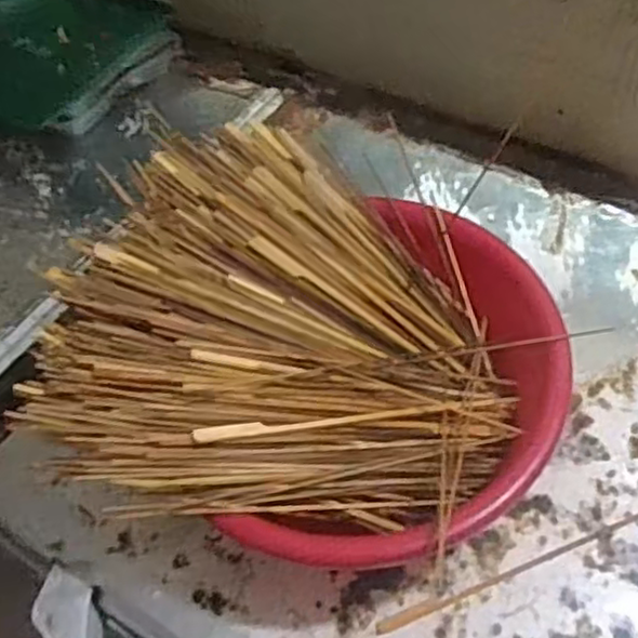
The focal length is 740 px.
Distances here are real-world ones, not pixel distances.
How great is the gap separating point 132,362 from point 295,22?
63.3 centimetres

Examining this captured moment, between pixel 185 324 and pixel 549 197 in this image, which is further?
pixel 549 197

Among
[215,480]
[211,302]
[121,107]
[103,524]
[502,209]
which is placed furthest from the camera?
[121,107]

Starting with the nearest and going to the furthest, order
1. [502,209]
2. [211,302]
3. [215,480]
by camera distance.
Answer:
[215,480] < [211,302] < [502,209]

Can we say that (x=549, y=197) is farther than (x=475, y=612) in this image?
Yes

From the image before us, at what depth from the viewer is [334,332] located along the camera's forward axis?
0.65m

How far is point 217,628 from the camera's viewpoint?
64.8cm

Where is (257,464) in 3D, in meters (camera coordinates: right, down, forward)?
(-0.045, 0.109, 0.570)

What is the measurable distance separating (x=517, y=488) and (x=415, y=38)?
63.0cm

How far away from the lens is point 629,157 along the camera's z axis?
87.6cm

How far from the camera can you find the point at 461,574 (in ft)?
2.11

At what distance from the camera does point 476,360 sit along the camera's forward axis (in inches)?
26.89

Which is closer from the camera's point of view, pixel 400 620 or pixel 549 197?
pixel 400 620

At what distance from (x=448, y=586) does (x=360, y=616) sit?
0.08 meters

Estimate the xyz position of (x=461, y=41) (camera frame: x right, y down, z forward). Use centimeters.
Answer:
(17.9, -34.8, 91.3)

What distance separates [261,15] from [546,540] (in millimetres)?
786

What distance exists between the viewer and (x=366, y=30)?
3.218 ft

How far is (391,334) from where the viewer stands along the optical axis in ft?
2.19

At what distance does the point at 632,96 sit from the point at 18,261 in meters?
0.76

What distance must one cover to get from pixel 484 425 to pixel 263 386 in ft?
0.63

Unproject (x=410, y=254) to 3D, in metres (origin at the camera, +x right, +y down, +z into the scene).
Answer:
(0.089, -0.062, 0.710)

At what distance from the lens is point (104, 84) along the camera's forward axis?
3.487 feet

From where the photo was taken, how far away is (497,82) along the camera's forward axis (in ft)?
3.02
